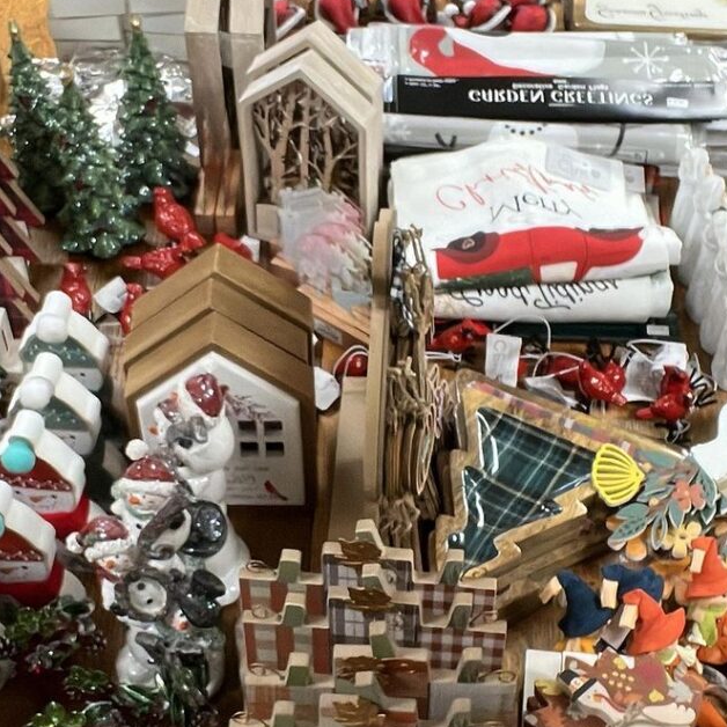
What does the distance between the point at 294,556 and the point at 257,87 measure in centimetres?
64

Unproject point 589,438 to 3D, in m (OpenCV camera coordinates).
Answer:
(0.23, 0.08, 1.39)

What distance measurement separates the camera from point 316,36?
4.93 feet

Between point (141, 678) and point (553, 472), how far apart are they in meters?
0.46

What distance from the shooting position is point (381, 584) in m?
1.04

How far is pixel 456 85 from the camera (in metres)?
1.71

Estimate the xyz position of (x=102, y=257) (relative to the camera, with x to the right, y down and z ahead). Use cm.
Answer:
(-31, -13, 162)

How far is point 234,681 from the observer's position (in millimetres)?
1259

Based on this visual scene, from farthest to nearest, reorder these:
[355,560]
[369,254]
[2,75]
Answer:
1. [2,75]
2. [369,254]
3. [355,560]

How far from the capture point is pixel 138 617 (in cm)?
117

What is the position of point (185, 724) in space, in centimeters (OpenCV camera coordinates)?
(-16, 32, 118)

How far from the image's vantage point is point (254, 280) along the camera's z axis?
1335mm

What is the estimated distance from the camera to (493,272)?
1529mm

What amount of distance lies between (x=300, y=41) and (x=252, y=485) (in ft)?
1.62

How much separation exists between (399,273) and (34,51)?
88cm

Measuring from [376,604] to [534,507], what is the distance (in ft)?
1.08

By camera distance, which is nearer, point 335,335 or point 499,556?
point 499,556

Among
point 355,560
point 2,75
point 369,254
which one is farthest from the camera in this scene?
point 2,75

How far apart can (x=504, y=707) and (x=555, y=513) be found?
10.8 inches

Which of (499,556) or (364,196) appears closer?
(499,556)

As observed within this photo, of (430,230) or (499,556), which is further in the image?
(430,230)

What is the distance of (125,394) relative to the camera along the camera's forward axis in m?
1.33

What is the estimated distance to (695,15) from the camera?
190cm
